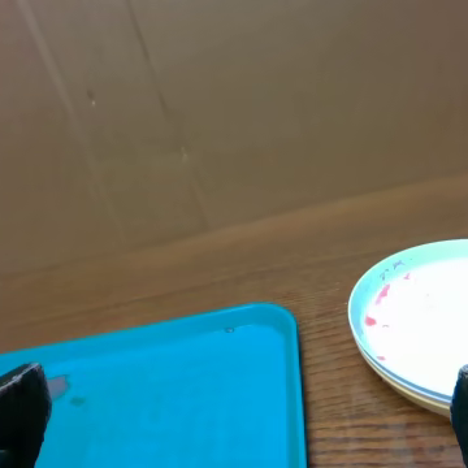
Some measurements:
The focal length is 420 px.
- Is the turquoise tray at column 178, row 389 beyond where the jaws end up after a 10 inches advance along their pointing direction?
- no
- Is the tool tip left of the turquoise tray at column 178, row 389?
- no
